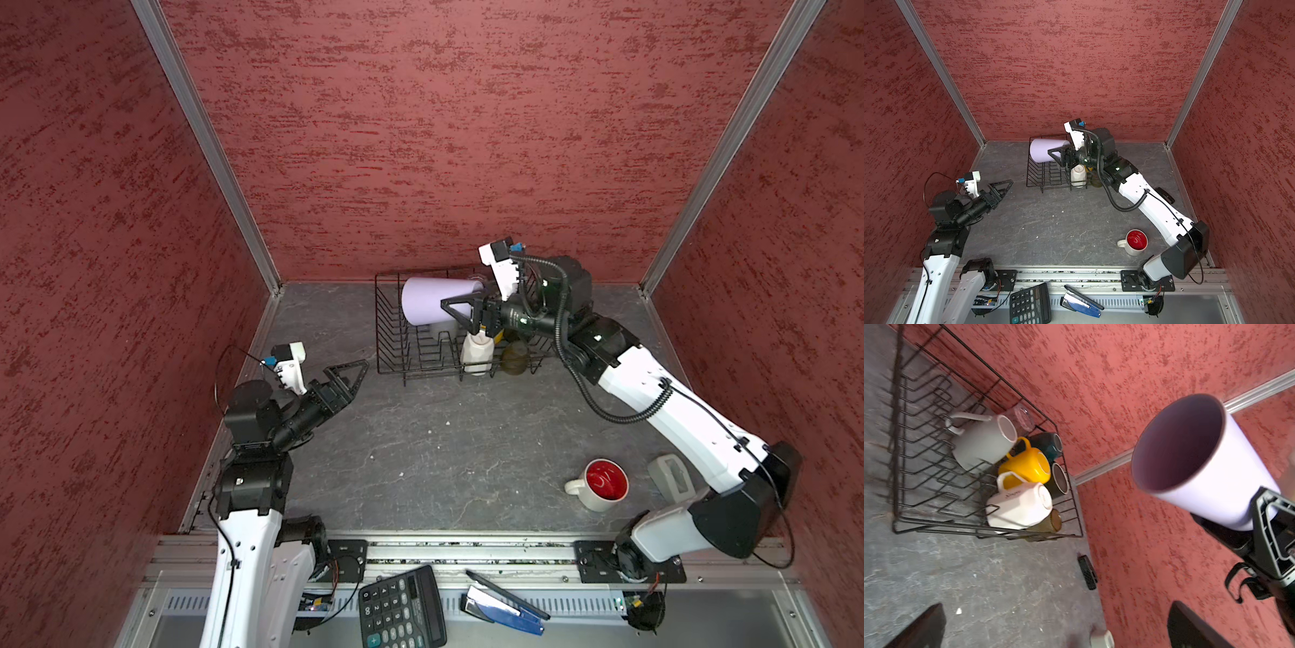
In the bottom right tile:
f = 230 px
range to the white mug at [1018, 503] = 0.399 m
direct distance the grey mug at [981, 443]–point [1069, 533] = 0.497 m
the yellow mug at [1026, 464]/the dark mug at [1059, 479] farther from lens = the dark mug
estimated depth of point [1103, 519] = 0.994 m
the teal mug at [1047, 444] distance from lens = 0.569 m
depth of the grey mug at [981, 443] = 0.383 m
